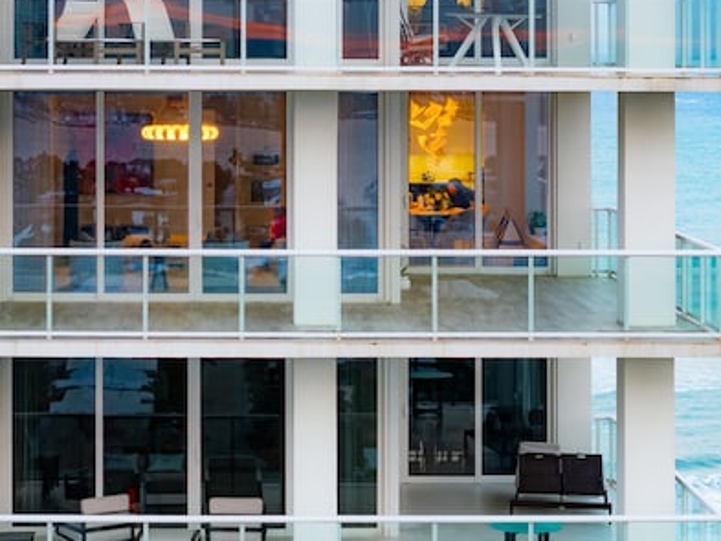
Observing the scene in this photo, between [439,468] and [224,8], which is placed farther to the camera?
[439,468]

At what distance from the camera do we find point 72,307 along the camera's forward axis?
20.2 metres

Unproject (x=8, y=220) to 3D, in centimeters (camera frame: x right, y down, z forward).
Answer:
(-352, -50, 2091)

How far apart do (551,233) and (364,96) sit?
10.4 ft

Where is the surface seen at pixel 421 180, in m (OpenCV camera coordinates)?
(0.66, -0.98, 22.73)

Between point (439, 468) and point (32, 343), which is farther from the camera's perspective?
point (439, 468)

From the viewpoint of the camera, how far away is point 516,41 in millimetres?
19858

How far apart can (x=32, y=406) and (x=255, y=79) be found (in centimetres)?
428

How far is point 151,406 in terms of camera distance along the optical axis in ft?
68.7

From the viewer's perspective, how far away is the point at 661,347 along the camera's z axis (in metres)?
19.1

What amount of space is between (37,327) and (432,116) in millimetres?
5438

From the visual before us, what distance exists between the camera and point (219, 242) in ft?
68.7

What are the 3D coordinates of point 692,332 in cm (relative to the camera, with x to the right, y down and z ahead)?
(308, 58, 1922)

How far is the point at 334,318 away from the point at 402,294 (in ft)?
6.19

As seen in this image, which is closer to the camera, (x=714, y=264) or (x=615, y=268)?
(x=714, y=264)

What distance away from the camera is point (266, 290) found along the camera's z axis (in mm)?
20199

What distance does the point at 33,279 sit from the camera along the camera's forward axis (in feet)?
67.7

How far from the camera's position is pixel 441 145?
22775 mm

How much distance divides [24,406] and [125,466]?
118cm

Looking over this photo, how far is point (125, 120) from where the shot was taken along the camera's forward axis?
2098 cm

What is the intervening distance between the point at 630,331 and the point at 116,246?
5276mm
